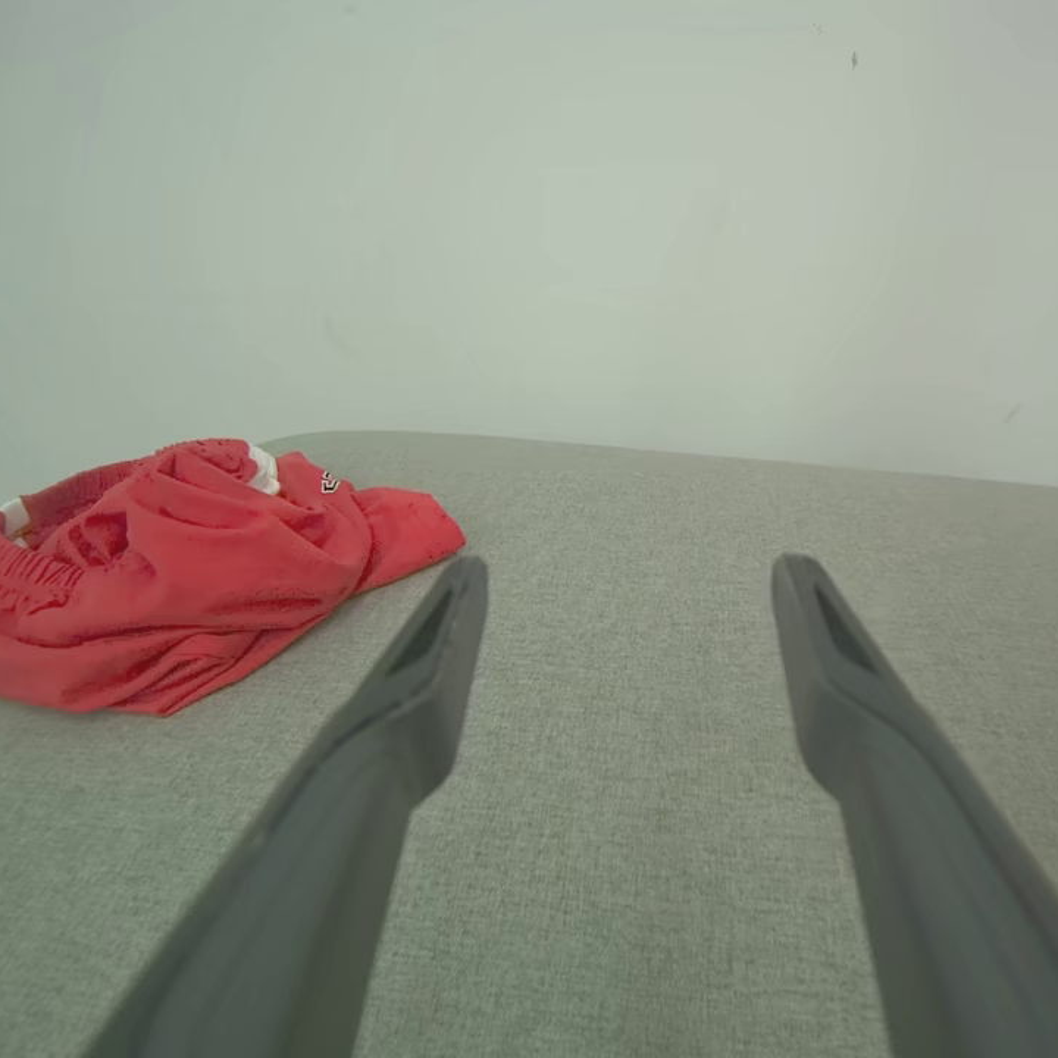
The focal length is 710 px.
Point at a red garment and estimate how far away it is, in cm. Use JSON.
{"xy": [172, 575], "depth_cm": 24.6}
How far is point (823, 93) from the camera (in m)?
0.507
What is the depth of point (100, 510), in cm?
29.9
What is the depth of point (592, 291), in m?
0.586
